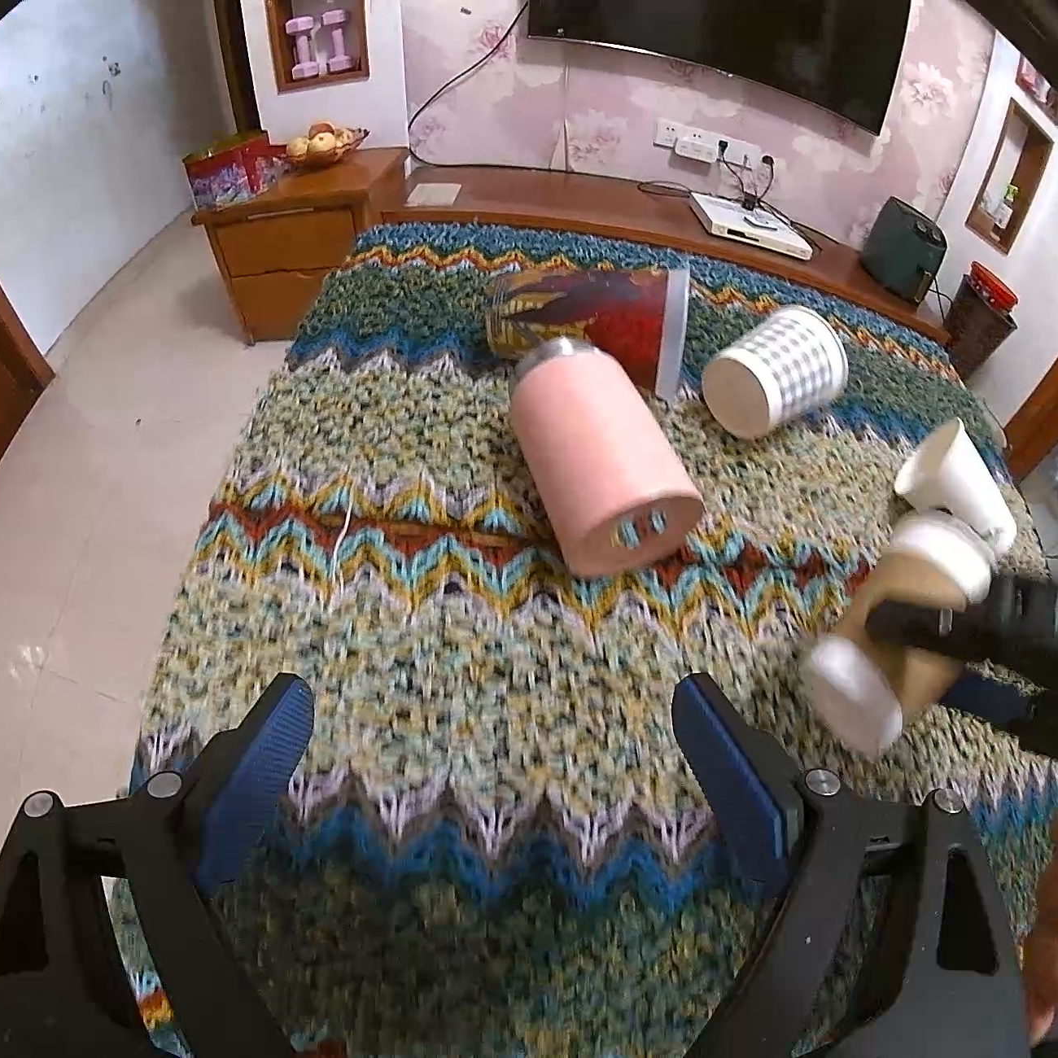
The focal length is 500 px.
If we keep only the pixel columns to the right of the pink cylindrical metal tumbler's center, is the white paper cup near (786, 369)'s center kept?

Yes.

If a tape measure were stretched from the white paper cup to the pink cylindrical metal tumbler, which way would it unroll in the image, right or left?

Left.

